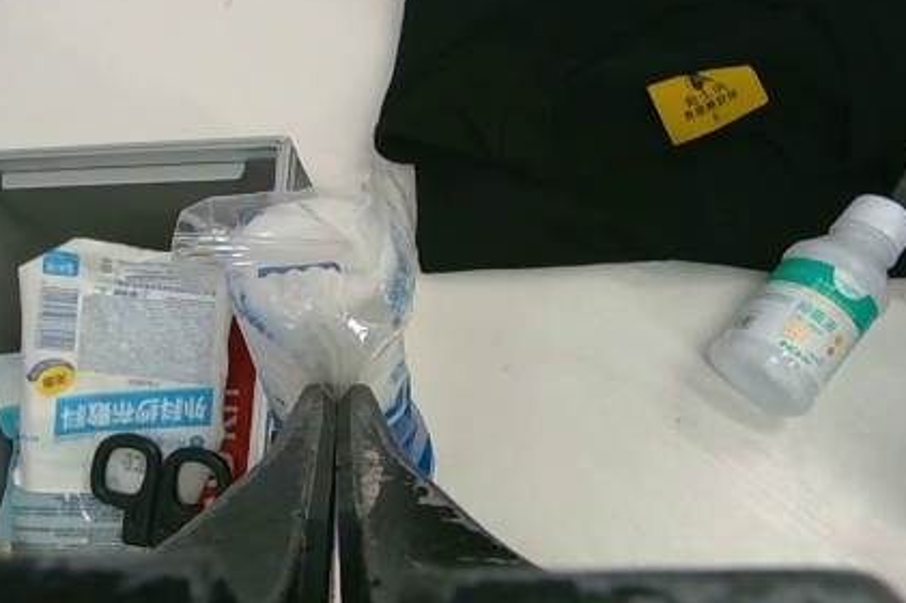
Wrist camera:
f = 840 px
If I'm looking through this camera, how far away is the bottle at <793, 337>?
343 millimeters
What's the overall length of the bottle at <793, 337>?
105 millimeters
